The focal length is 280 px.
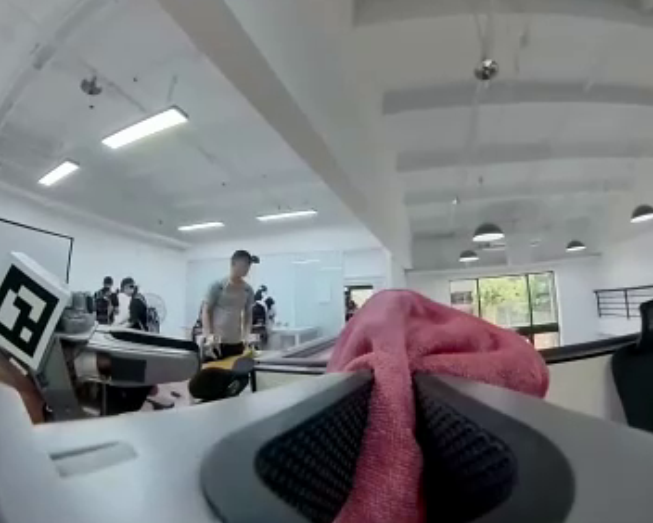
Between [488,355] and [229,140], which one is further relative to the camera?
[229,140]

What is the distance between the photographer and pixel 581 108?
248.2 cm

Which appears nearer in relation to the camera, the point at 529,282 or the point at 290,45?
the point at 290,45

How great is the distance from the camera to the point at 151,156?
4.349 metres

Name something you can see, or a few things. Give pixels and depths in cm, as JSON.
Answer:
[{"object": "cloth", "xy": [397, 425], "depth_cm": 9.6}]

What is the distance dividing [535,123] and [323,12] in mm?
3454

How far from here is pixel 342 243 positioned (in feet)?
19.795

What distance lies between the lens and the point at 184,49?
2.383 meters

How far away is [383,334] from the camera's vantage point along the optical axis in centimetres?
11.5

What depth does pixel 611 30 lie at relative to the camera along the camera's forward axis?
1.322 meters

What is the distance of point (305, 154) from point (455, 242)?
20.727 ft

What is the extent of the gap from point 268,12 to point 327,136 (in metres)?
0.804

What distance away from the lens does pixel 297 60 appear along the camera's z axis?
1242 millimetres

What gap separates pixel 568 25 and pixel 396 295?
3.470 metres

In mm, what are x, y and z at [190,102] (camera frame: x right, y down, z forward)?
(-1808, -1931, 3221)

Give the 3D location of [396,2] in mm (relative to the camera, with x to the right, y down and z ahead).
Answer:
(467, -2214, 1791)

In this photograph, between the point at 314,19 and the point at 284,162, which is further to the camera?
the point at 284,162

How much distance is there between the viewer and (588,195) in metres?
4.310
